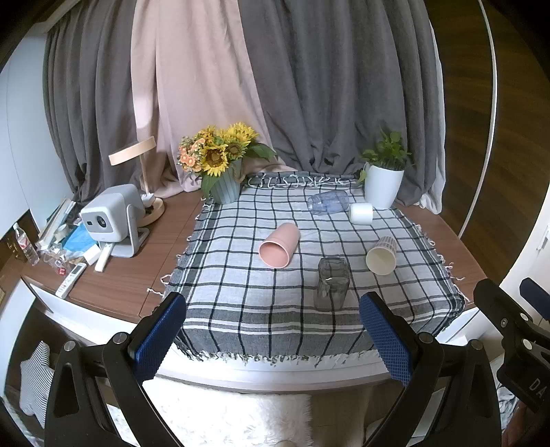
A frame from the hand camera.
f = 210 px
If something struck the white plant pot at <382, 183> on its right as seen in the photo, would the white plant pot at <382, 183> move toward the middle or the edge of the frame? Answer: The middle.
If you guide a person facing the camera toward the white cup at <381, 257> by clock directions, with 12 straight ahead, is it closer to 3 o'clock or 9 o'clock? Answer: 9 o'clock.
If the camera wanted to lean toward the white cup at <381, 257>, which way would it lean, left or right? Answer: Right.
